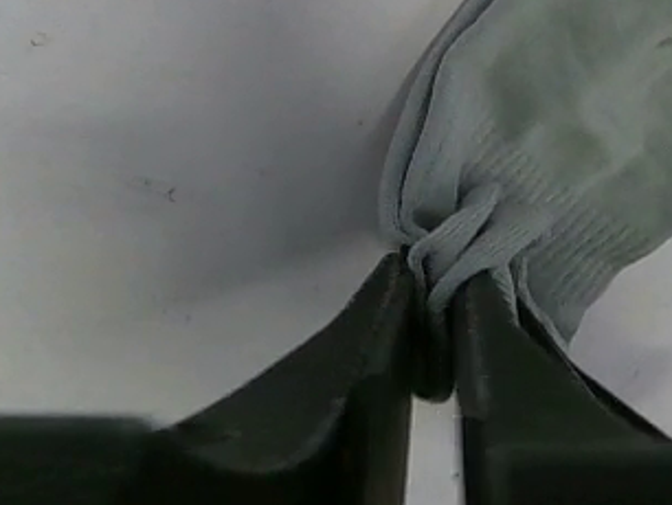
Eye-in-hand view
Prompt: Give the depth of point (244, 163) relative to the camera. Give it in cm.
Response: Around 15.2 cm.

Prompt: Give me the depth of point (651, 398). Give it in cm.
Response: Looks like 24.8 cm.

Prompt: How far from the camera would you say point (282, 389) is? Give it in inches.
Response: Somewhere near 3.6 in.

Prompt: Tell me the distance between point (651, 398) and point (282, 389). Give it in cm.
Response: Around 18.8 cm.

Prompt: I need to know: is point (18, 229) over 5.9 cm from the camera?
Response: Yes.

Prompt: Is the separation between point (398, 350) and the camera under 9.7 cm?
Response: No.

